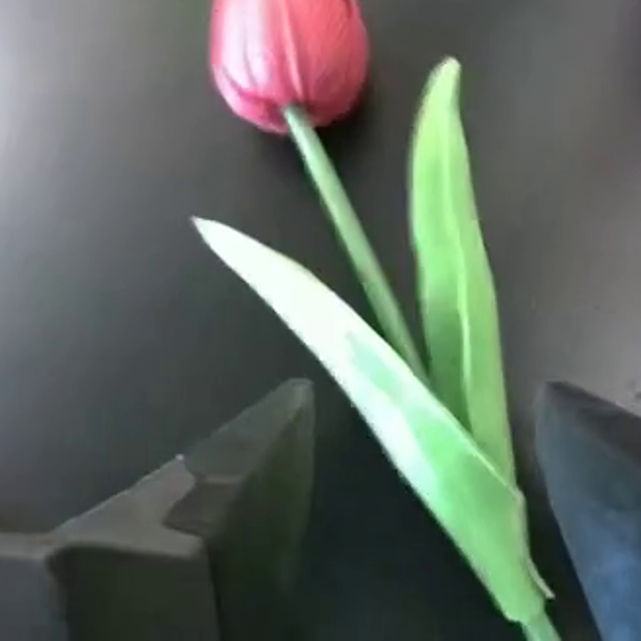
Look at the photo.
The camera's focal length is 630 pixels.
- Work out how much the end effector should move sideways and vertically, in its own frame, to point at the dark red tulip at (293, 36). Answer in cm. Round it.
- Move the gripper 3cm to the left and 6cm up.
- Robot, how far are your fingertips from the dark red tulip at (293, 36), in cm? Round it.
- Close to 8cm.
